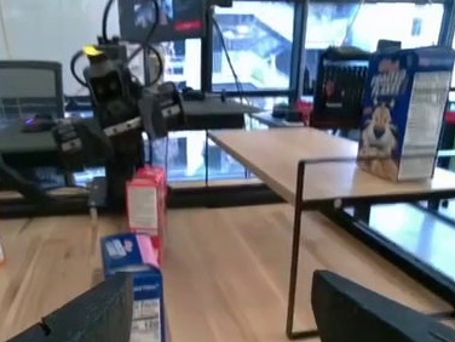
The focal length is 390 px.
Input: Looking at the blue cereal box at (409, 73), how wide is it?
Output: The real-world width of the blue cereal box at (409, 73) is close to 78 millimeters.
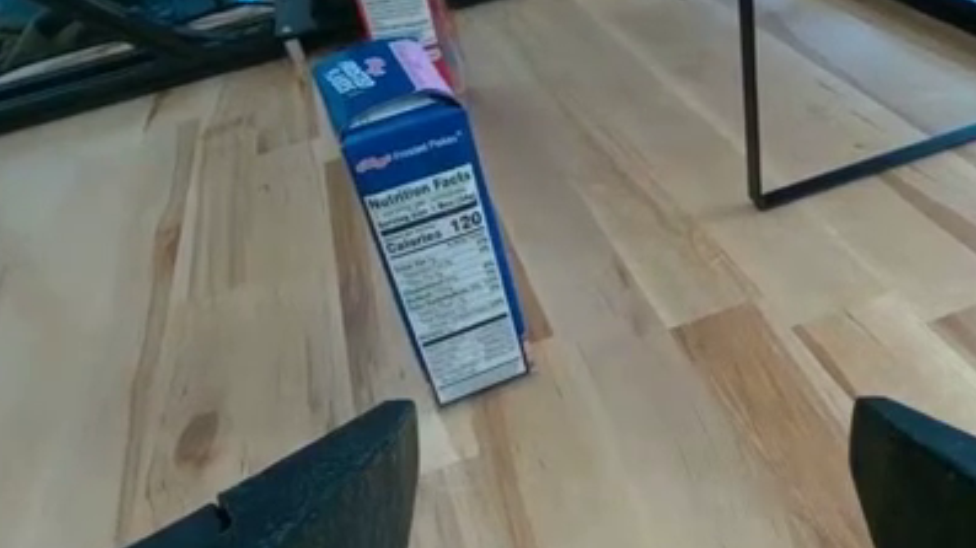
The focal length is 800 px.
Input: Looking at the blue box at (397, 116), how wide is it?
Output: The real-world width of the blue box at (397, 116) is close to 40 millimeters.
